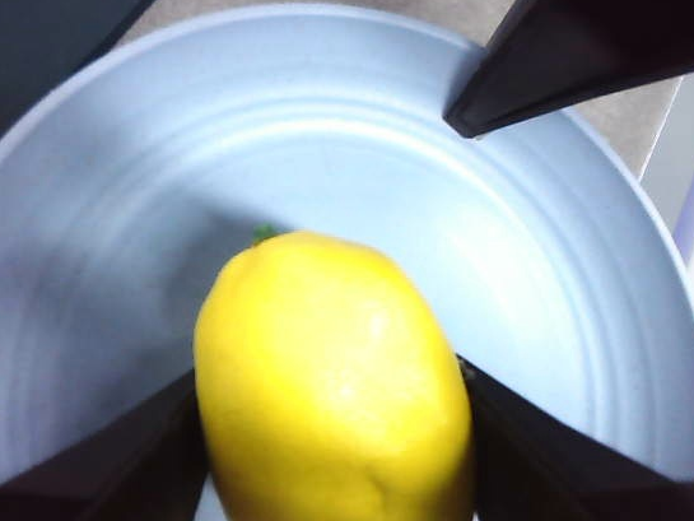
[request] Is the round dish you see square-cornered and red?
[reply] No, it's round and pale blue.
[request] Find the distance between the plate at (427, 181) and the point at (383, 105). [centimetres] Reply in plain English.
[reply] 3.2 centimetres
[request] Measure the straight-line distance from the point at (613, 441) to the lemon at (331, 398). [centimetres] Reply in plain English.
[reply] Best guess: 14.2 centimetres.
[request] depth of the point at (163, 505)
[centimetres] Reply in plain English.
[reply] Roughly 9.7 centimetres from the viewpoint.
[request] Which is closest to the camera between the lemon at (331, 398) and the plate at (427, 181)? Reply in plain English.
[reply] The closer one is the lemon.
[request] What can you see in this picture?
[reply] I see a yellow, lemon-like object close to my camera above a round, pale blue dish, with dark gripper parts around it.
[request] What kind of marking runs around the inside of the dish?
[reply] Concentric circular ridges run around the inside of the dish.
